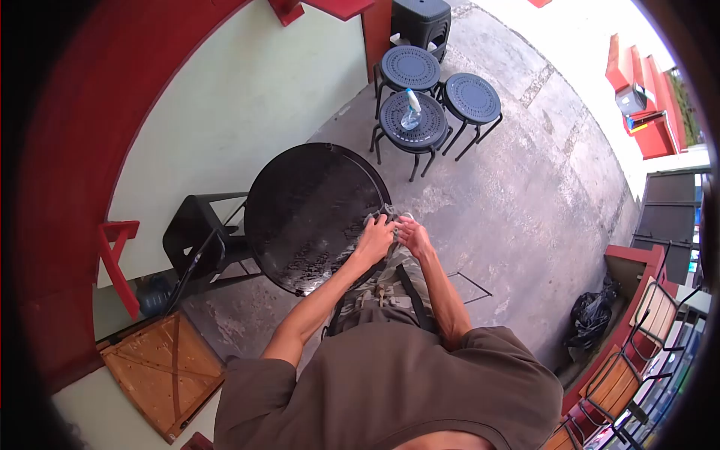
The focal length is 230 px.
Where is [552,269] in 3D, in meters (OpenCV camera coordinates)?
(1.417, 0.266, 1.303)

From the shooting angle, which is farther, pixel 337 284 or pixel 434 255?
pixel 434 255

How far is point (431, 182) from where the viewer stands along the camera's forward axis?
135.3 cm

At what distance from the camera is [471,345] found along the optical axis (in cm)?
30.5

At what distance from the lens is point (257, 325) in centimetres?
148.4

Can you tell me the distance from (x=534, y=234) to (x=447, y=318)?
1.38m

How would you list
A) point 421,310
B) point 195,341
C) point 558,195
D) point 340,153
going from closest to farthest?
point 421,310 < point 340,153 < point 558,195 < point 195,341

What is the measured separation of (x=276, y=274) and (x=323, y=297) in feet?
1.02

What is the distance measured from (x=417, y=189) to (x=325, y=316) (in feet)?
3.65

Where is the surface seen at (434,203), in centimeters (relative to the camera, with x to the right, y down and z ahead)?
(42.3, -18.5, 135.9)

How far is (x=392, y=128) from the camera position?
2.925ft

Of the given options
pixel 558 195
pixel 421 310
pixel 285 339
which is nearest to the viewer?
pixel 285 339

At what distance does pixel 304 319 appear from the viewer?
1.262 feet

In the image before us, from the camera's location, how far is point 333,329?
1.693 feet

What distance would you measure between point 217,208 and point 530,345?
2.38 meters

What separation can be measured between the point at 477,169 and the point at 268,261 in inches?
52.39

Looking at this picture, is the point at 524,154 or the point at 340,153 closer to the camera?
the point at 340,153

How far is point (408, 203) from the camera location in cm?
138.1

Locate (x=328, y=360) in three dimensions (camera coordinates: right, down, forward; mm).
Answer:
(-47, 163, 263)

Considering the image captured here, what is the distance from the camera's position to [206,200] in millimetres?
694

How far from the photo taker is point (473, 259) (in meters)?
1.34

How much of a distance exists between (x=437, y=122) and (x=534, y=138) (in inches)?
43.04

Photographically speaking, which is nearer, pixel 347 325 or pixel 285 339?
pixel 285 339
